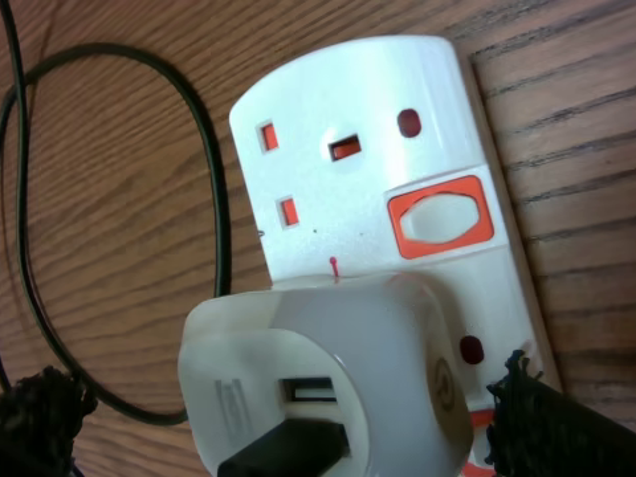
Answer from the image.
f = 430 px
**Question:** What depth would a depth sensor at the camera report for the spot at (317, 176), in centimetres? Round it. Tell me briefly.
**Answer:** I'd say 11 centimetres.

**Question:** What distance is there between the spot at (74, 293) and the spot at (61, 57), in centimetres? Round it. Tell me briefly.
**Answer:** About 13 centimetres apart.

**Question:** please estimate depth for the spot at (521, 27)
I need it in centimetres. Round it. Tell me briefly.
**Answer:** About 11 centimetres from the camera.

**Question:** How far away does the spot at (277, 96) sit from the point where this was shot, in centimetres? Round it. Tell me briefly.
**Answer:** 12 centimetres or so.

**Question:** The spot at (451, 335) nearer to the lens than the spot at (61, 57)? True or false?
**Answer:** true

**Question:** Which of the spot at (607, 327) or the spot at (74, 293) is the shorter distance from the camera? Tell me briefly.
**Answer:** The spot at (607, 327) is in front.

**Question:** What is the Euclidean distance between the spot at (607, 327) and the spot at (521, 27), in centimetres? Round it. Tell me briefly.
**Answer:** Looks like 8 centimetres.

